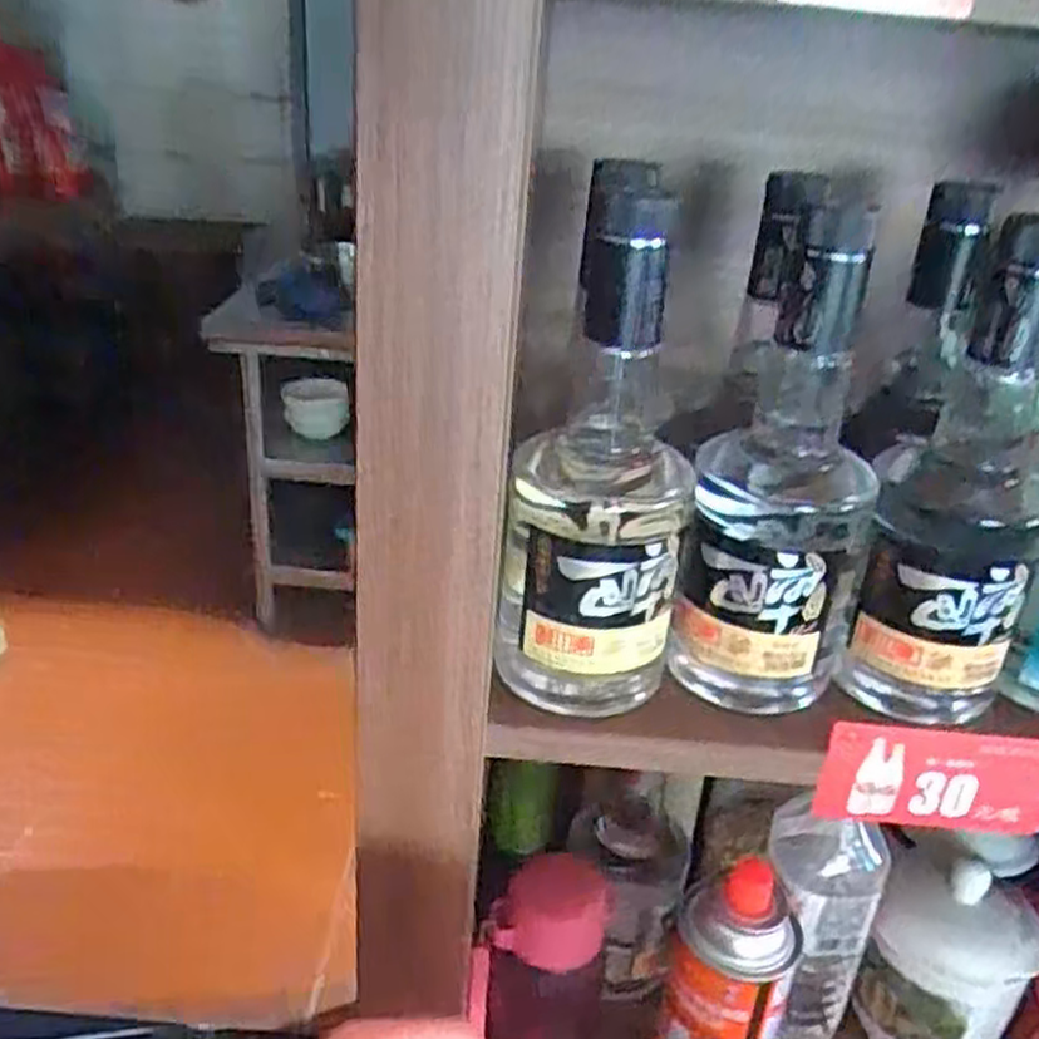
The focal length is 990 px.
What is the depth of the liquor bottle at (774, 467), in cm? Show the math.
Edge pixels: (825, 203), (750, 714)
Real size ~ 23.0 cm
Size in the image = sqrt((825 - 750)**2 + (714 - 203)**2) = 516 px
Distance from the camera = focal length * real size / size in the image = 990 * 23.0 / 516 = 44.1 cm
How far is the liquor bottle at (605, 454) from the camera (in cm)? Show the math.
Edge pixels: (633, 186), (577, 718)
Real size ~ 23.2 cm
Size in the image = sqrt((633 - 577)**2 + (718 - 186)**2) = 535 px
Distance from the camera = focal length * real size / size in the image = 990 * 23.2 / 535 = 42.9 cm
